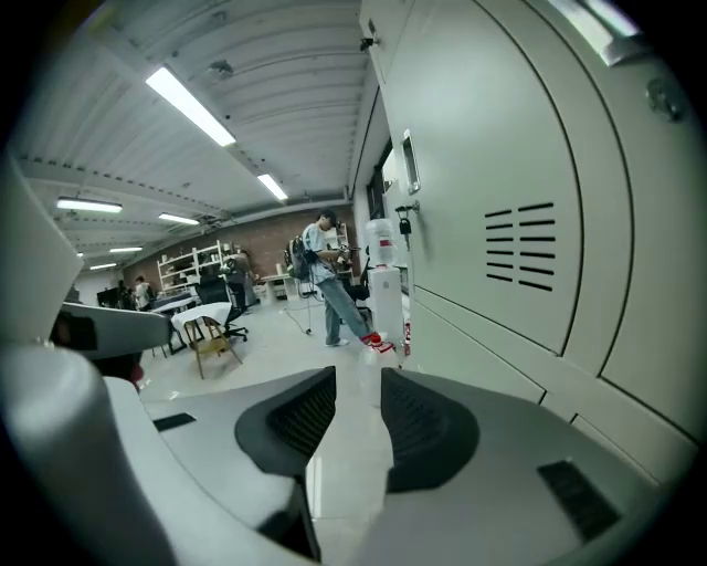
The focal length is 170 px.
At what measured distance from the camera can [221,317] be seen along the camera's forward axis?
1.507 m

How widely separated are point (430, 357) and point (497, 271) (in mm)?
212

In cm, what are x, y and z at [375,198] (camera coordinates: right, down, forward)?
(41.0, -202.0, 356.6)

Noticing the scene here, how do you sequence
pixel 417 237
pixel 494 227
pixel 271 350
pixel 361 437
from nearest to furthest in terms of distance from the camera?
1. pixel 494 227
2. pixel 417 237
3. pixel 361 437
4. pixel 271 350

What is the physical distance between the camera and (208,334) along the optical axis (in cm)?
248.6

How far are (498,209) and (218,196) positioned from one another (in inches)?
193.63

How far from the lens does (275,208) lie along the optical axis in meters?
4.285

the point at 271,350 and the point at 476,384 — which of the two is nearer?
the point at 476,384

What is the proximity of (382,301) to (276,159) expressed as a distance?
3119 mm

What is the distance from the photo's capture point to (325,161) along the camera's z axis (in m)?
2.896

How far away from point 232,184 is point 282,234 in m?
1.997

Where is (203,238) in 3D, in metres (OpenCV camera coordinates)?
(-5.068, -1.597, 4.271)

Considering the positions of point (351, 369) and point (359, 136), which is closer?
point (351, 369)

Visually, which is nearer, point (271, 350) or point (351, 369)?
point (351, 369)

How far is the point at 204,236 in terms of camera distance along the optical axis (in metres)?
4.275

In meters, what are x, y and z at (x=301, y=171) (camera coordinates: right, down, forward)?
(-1.210, -2.471, 3.097)

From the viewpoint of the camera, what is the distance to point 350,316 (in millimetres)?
1660

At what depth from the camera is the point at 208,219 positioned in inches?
153.17

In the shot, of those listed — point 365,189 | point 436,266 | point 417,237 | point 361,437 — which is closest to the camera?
point 436,266

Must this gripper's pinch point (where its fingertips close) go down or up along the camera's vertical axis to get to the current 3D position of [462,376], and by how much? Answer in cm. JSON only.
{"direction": "down", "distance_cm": 6.8}

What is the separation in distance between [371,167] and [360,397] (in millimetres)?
3707

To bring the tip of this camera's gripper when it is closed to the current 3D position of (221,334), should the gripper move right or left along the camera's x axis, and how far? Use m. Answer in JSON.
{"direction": "left", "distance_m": 1.554}

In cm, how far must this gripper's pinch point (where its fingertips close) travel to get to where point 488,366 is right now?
15.4

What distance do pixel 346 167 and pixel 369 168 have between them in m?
0.631

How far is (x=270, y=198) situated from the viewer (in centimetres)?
398.5

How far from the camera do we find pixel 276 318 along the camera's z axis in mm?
3266

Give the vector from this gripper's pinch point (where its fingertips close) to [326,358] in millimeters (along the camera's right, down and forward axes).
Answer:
(-335, 752, 1658)
